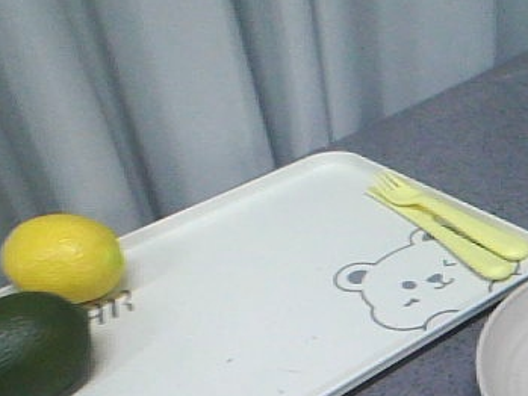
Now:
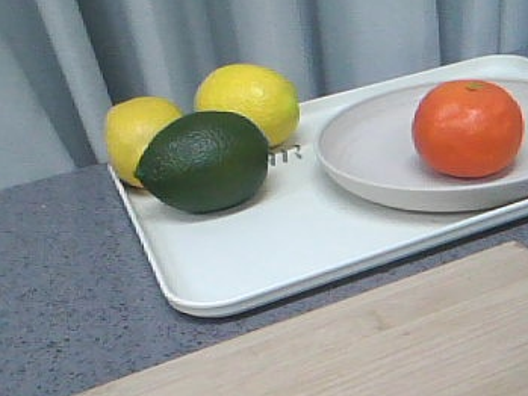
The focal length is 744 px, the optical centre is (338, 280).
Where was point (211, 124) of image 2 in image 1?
[14, 317]
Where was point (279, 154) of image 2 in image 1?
[107, 307]
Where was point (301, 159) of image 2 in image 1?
[133, 311]
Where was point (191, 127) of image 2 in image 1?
out of view
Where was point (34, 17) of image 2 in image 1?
out of view
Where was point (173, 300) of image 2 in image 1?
out of view
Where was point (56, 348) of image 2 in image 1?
out of view
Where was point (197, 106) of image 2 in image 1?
[5, 267]
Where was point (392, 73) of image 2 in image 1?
[225, 177]
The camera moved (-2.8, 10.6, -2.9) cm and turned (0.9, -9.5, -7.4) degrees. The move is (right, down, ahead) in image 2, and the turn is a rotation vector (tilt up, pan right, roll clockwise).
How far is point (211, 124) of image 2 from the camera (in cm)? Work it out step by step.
Match in image 1: (14, 317)
Lens distortion: small
Corrected for the turn = (14, 317) rotated by (-0.9, 9.5, 7.4) degrees = (149, 294)
Parallax in y = 294 - 124 = 170 px
Pixels from centre = 294 - 280 = 14 px
Depth = (focal length * move down - pixels from centre * move ahead) / parallax = (744 * 10.6 - 14 * (-2.9)) / 170 = (7886.4 - (-40.6)) / 170 = 7927 / 170 = 46.6 cm
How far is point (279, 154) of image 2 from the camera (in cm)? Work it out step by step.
Match in image 1: (107, 307)
Lens distortion: small
Corrected for the turn = (107, 307) rotated by (-0.9, 9.5, 7.4) degrees = (234, 296)
Parallax in y = 296 - 154 = 142 px
Pixels from centre = 296 - 280 = 16 px
Depth = (focal length * move down - pixels from centre * move ahead) / parallax = (744 * 10.6 - 16 * (-2.9)) / 142 = (7886.4 - (-46.4)) / 142 = 7932.8 / 142 = 55.9 cm
